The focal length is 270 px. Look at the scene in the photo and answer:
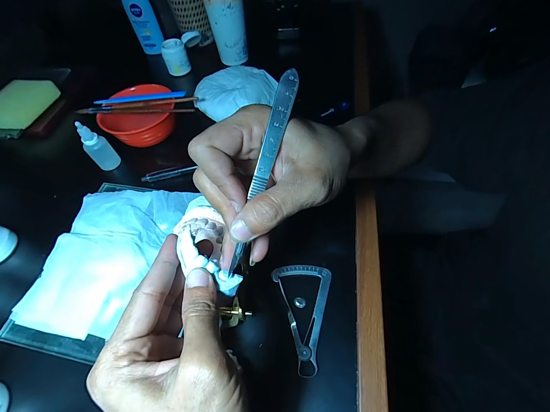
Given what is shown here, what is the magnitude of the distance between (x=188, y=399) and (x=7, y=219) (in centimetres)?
51.1

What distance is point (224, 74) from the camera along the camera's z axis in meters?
0.453

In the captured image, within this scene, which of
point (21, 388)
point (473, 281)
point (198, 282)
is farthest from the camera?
point (473, 281)

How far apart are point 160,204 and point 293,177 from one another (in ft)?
0.725

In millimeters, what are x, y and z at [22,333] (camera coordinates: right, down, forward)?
(-255, 129, 274)

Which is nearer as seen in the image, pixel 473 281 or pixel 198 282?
pixel 198 282

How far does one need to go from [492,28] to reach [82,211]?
1.125 metres

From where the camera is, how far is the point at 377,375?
9.14 inches

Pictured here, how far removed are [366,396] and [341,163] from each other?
0.193 meters

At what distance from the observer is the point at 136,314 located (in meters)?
0.158

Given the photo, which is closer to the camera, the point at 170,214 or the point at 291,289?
the point at 291,289

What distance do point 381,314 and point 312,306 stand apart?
65 mm

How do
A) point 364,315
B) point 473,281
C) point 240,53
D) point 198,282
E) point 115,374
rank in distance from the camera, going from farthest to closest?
point 240,53, point 473,281, point 364,315, point 198,282, point 115,374

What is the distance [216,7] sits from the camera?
1.474 feet

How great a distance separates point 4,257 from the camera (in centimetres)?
33.0

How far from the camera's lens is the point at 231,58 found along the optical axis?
52.8cm

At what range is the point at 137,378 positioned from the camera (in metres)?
0.141

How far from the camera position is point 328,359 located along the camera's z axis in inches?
9.83

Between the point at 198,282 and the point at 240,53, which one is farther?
the point at 240,53

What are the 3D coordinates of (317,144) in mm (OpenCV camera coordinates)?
(29, -41, 182)

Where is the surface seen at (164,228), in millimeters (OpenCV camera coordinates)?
(-132, 27, 325)

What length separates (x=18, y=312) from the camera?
0.271 metres

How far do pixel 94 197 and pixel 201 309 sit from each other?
27.9cm
